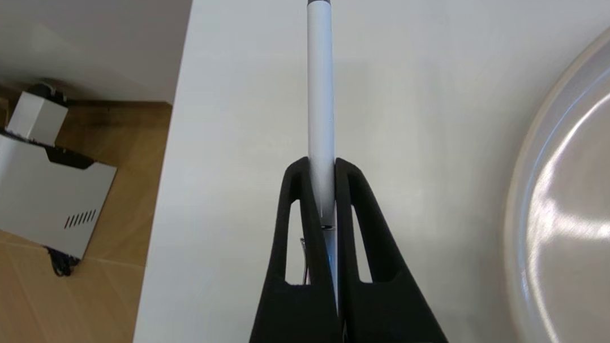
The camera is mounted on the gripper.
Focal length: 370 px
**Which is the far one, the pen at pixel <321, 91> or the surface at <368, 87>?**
The surface at <368, 87> is more distant.

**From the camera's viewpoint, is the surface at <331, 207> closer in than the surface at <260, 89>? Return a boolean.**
true

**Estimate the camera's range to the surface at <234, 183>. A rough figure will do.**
It's 194 mm away.

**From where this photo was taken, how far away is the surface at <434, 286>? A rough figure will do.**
I'd say 159 mm.

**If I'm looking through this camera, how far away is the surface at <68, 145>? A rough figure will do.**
Somewhere near 1198 mm.

